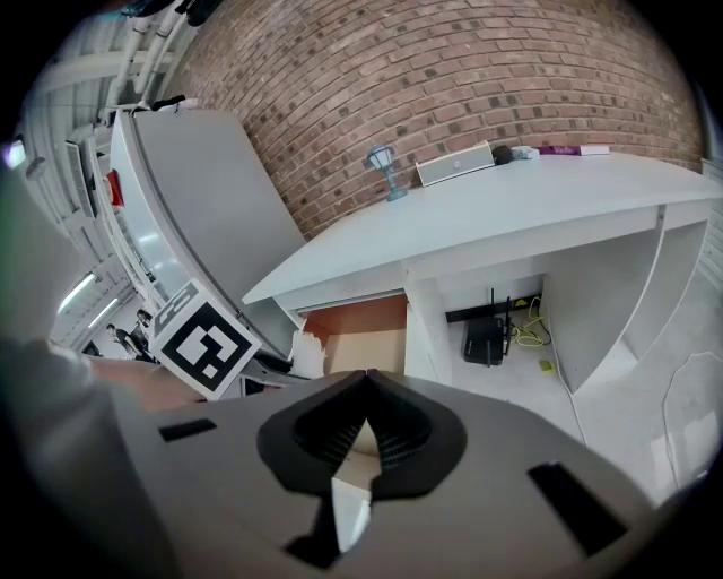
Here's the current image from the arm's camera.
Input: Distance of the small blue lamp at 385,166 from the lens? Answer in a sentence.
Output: Along the camera's viewing axis, the small blue lamp at 385,166 is 46.4 cm out.
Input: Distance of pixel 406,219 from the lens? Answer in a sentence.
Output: Along the camera's viewing axis, pixel 406,219 is 25.7 cm out.
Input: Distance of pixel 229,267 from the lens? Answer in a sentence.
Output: Along the camera's viewing axis, pixel 229,267 is 45.9 cm out.
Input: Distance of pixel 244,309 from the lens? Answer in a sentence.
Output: Along the camera's viewing axis, pixel 244,309 is 48.1 cm out.
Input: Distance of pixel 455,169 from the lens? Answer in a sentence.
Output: Along the camera's viewing axis, pixel 455,169 is 43.2 cm out.
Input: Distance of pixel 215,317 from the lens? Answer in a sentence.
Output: Along the camera's viewing axis, pixel 215,317 is 10.6 cm out.
